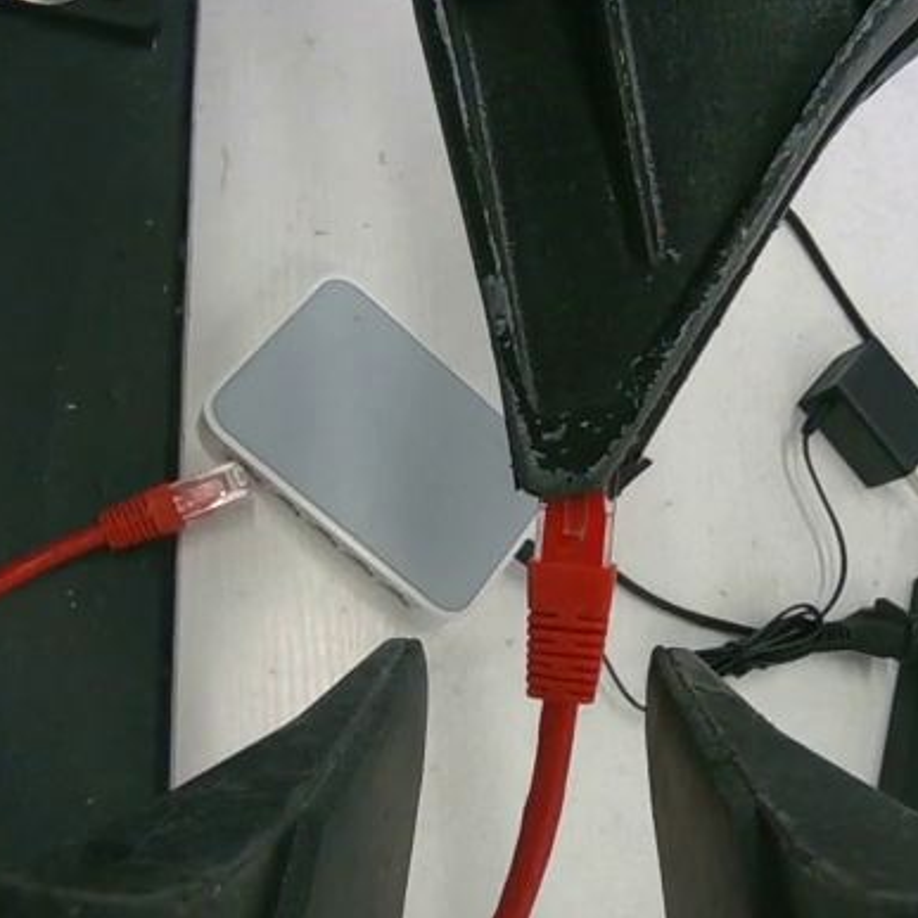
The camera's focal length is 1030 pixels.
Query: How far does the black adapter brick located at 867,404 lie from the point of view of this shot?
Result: Its depth is about 407 mm.
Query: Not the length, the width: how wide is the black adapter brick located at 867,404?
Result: Somewhere near 53 mm.
